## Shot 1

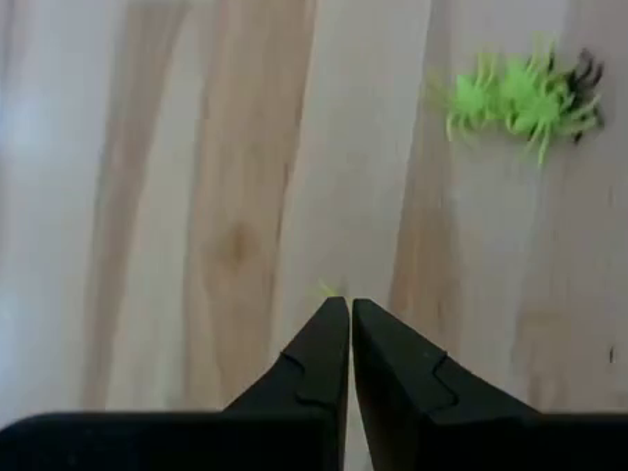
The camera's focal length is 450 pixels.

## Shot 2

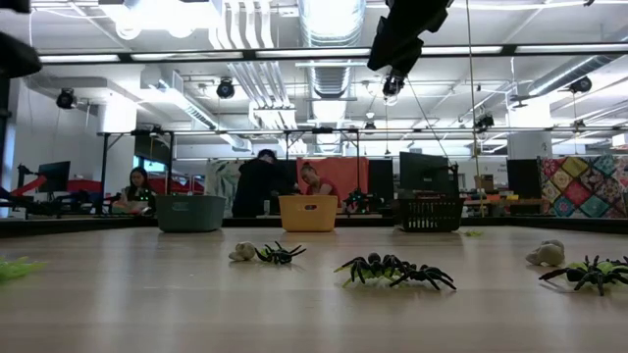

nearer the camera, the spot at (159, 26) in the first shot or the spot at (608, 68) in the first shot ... the spot at (608, 68) in the first shot
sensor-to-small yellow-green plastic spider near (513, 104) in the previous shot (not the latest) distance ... 156 millimetres
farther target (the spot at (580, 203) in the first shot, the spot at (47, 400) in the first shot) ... the spot at (47, 400) in the first shot
